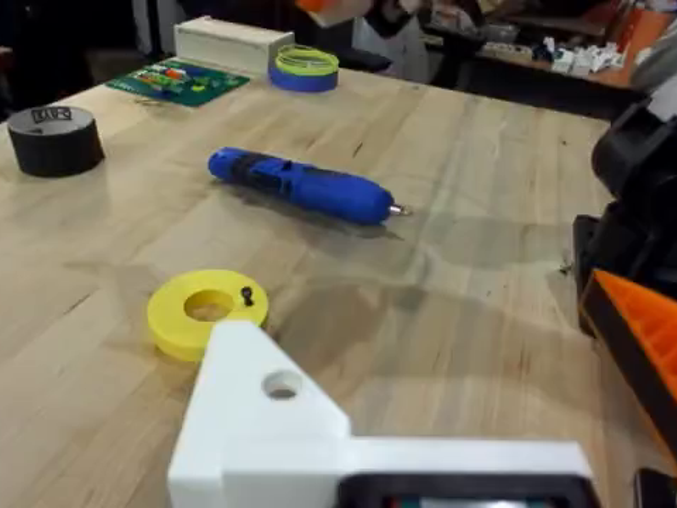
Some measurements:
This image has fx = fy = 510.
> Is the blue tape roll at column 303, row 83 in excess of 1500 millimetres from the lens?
no
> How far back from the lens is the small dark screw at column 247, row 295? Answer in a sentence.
That's 397 millimetres.
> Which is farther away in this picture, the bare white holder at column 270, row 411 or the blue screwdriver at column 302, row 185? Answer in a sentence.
I think the blue screwdriver.
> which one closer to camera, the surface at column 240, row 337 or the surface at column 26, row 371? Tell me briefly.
Looks like the surface at column 240, row 337.
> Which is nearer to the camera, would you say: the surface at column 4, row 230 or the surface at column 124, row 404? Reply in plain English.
The surface at column 124, row 404, by the look of it.
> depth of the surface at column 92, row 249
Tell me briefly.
Approximately 464 millimetres.
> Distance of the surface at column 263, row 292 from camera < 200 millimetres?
no
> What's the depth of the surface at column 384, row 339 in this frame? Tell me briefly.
Looks like 401 millimetres.
